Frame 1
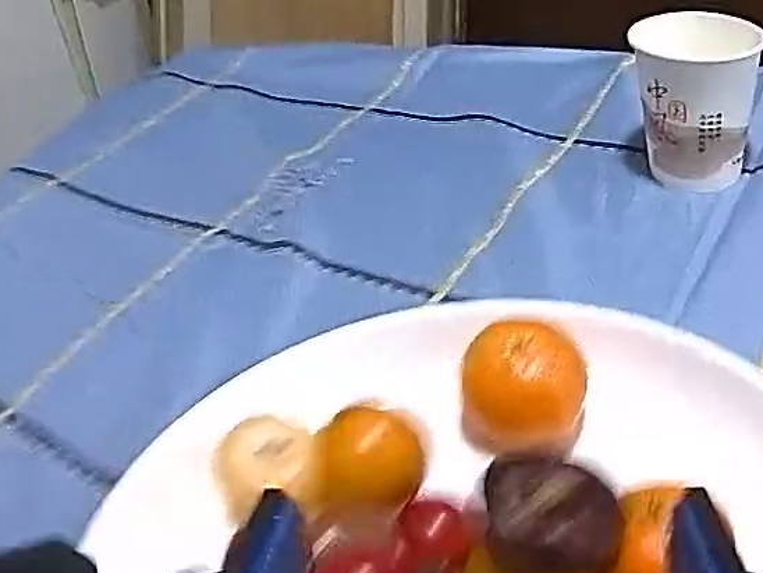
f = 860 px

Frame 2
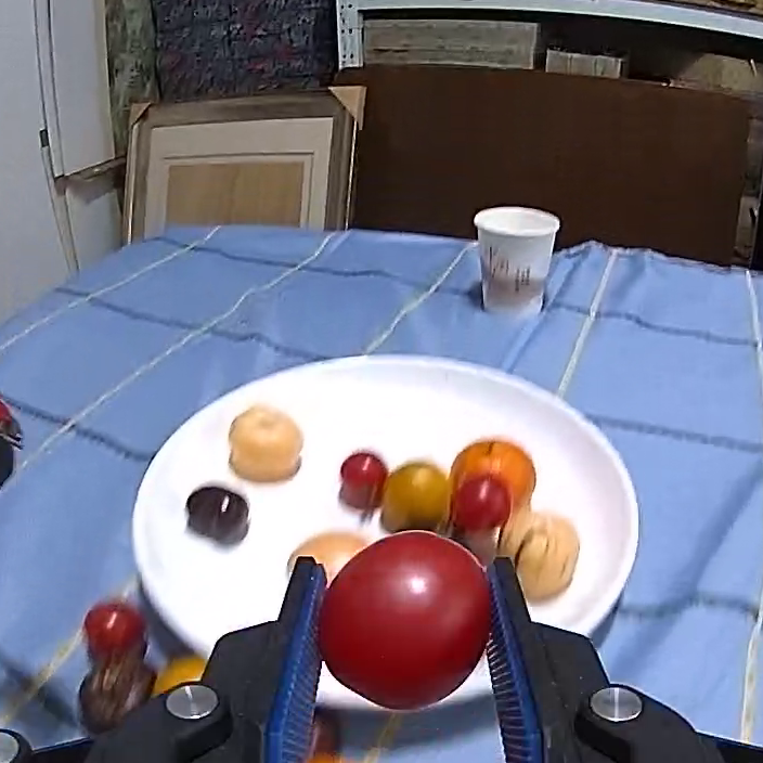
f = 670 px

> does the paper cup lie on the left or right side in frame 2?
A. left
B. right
B. right
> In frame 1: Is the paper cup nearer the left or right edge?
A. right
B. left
A. right
